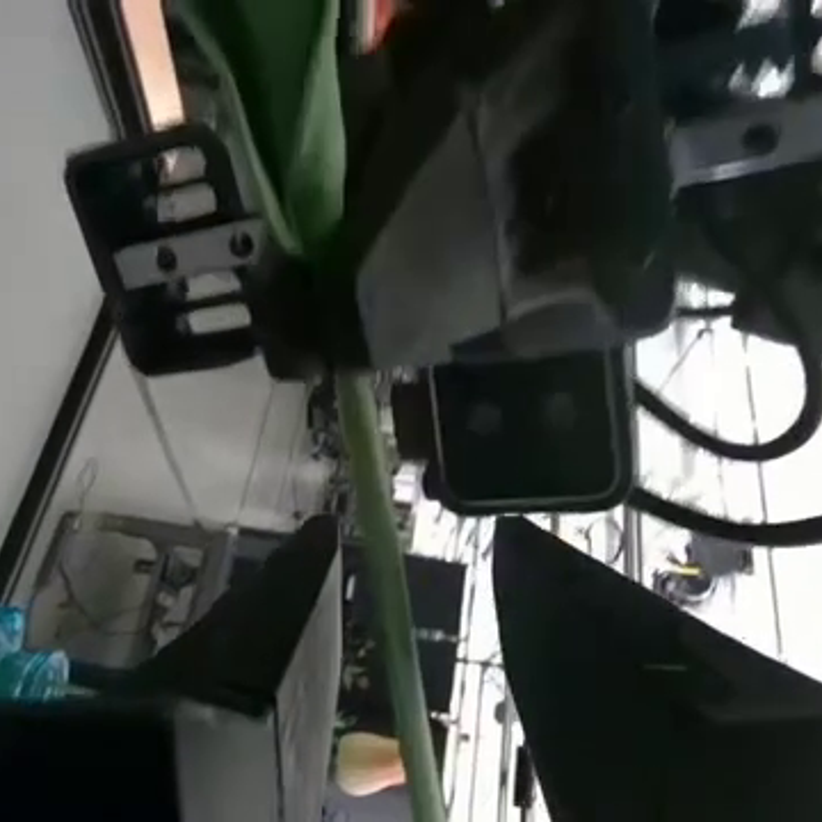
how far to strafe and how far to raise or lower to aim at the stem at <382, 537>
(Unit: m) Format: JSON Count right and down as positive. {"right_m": -0.006, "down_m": -0.008}
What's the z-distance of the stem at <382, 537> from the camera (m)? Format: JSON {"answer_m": 0.094}
